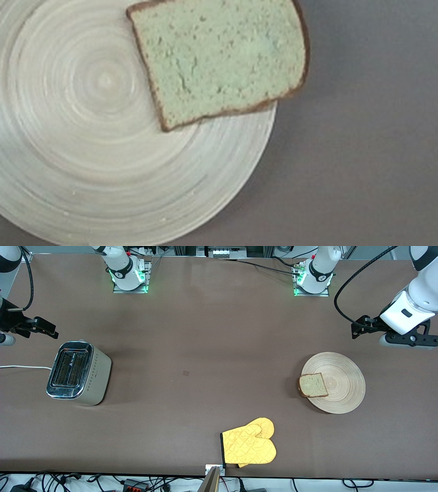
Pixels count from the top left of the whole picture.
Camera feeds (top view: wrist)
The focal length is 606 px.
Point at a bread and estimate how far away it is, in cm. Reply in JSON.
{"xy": [223, 50], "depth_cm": 50.2}
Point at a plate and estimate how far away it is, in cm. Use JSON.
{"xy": [60, 82], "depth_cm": 55.5}
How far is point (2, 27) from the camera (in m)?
0.538
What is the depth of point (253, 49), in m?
0.493
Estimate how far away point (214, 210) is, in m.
0.537
